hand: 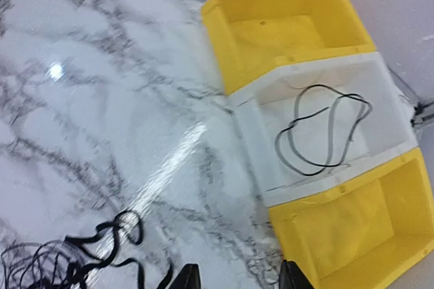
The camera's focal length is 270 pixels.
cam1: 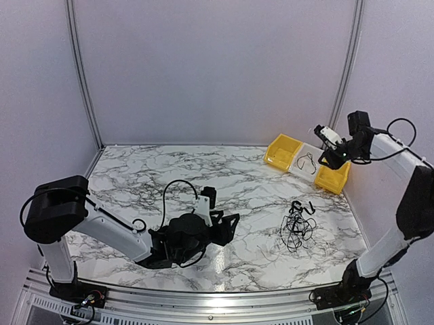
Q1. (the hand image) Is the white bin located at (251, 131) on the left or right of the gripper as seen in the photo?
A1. Going by the photo, right.

